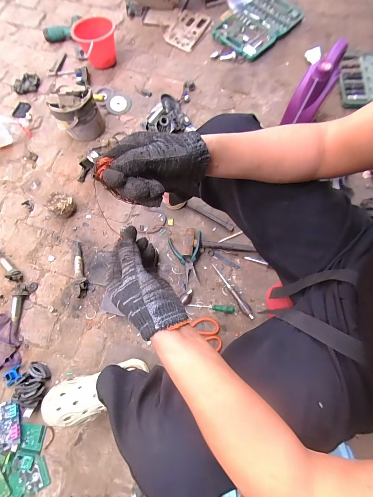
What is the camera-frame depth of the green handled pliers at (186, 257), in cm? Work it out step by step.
Opposite edges: (168, 238), (188, 288)
Physical size parallel to the image plane ~ 17.8 cm
Apparent size = sqrt((188 - 168)**2 + (288 - 238)**2) = 54 px
Focal length ~ 240 px
Depth = focal length * physical size / apparent size = 240 * 17.8 / 54 = 79.1 cm
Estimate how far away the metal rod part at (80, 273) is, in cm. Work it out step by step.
Opposite edges: (78, 241), (82, 298)
Physical size parallel to the image plane ~ 18.7 cm
Apparent size = sqrt((82 - 78)**2 + (298 - 241)**2) = 57 px
Depth = focal length * physical size / apparent size = 240 * 18.7 / 57 = 78.7 cm
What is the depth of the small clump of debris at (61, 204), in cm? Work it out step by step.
Opposite edges: (45, 205), (77, 205)
Physical size parallel to the image plane ~ 11.0 cm
Apparent size = 77 - 45 = 32 px
Depth = focal length * physical size / apparent size = 240 * 11.0 / 32 = 82.5 cm
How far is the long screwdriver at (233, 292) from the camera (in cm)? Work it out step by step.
Opposite edges: (211, 264), (254, 317)
Physical size parallel to the image plane ~ 21.7 cm
Apparent size = sqrt((254 - 211)**2 + (317 - 264)**2) = 68 px
Depth = focal length * physical size / apparent size = 240 * 21.7 / 68 = 76.6 cm
